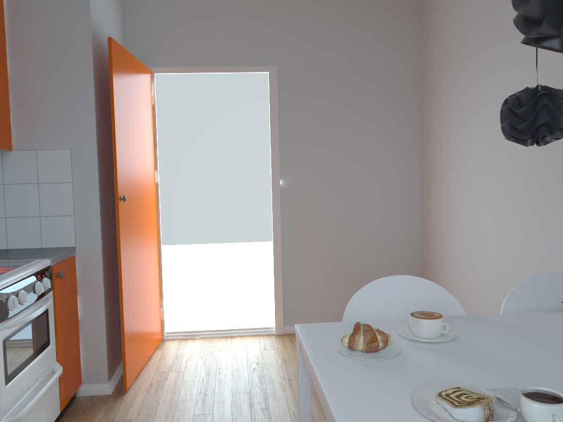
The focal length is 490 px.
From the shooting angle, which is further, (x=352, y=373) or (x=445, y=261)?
(x=445, y=261)

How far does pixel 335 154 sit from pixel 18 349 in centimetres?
254

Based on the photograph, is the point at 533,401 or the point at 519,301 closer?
the point at 533,401

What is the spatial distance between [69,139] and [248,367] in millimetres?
1780

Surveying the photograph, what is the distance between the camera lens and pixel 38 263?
2264mm

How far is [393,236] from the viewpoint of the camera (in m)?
3.84

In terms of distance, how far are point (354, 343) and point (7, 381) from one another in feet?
4.72

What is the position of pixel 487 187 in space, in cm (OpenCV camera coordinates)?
(128, -10, 283)

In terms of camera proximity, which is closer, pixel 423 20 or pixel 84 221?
pixel 84 221

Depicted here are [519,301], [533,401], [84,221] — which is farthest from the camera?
[84,221]

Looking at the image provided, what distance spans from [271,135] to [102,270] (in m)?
1.61

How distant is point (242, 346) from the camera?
11.6ft

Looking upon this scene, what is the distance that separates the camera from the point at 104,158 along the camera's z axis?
9.52 ft

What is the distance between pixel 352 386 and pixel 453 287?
8.20ft

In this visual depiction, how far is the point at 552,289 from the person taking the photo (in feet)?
5.59

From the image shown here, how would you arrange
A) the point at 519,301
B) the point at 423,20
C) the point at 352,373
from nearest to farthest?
1. the point at 352,373
2. the point at 519,301
3. the point at 423,20

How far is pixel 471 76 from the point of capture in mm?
2985

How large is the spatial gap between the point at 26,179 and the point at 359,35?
256 centimetres

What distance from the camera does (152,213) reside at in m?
3.49

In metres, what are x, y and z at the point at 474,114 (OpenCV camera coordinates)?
(1.26, -0.55, 2.96)

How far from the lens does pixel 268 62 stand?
3.69 meters

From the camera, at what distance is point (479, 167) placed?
2919 mm

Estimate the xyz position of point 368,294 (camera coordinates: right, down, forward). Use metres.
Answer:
(0.37, 0.32, 1.76)
